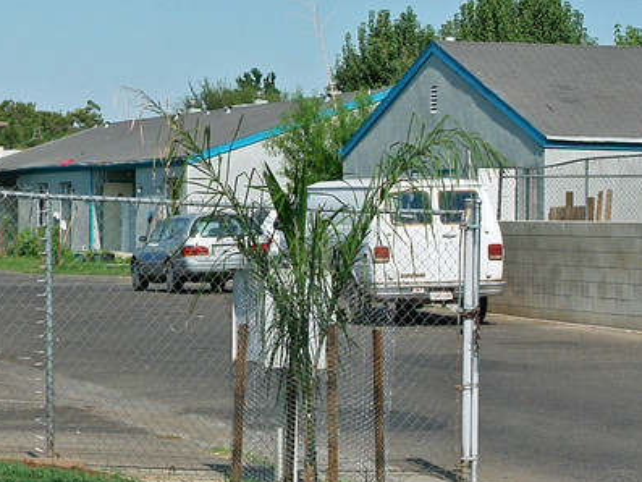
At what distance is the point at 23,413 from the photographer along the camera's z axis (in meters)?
14.0

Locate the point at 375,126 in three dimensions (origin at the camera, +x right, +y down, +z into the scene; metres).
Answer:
(1.37, -2.89, 40.58)

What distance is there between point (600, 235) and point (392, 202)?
48.5 feet

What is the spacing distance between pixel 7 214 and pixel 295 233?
39396mm

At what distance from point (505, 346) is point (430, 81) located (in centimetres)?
1674

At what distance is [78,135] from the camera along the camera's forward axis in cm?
6107

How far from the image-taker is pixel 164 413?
49.1 feet

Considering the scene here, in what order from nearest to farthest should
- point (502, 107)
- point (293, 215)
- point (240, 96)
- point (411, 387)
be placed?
point (293, 215), point (411, 387), point (502, 107), point (240, 96)

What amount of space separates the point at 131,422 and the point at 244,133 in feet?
118

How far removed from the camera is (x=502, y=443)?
44.5 ft

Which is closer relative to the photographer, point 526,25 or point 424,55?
point 424,55

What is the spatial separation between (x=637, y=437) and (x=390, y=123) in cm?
2614

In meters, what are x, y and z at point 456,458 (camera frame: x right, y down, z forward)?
(1.04, 1.69, 12.67)

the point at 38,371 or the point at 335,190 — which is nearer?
the point at 38,371

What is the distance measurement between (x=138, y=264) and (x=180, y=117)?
20.5m

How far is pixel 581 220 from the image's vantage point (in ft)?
89.1

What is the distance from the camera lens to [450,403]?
51.3 feet

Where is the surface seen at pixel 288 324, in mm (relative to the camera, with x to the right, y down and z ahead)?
(-192, 484, 9315)

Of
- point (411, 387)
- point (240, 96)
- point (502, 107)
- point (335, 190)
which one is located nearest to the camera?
point (411, 387)

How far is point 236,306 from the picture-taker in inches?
394

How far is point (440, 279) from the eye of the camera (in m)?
22.9

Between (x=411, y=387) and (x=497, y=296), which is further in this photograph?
(x=497, y=296)

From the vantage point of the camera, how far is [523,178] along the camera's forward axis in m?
30.5
